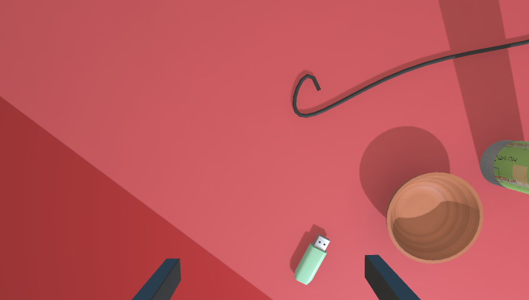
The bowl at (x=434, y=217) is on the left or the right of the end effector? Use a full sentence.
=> The side of the gripper that the bowl at (x=434, y=217) is on is the right.
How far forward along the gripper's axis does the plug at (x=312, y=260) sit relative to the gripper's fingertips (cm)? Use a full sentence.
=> Along where the gripper points, the separation between its tips and the plug at (x=312, y=260) is 12.7 centimeters.
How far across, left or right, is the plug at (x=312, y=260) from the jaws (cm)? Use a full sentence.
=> The lateral shift required before the jaws line up with the plug at (x=312, y=260) is 4.2 centimeters right.
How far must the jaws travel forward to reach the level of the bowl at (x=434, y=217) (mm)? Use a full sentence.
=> Along the tool axis, the bowl at (x=434, y=217) sits beyond the tool tip by 130 millimeters.
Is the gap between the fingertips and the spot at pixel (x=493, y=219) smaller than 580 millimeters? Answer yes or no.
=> yes
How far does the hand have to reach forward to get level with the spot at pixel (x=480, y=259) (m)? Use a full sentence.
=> The axial distance from the jaws to the spot at pixel (x=480, y=259) is 0.133 meters.
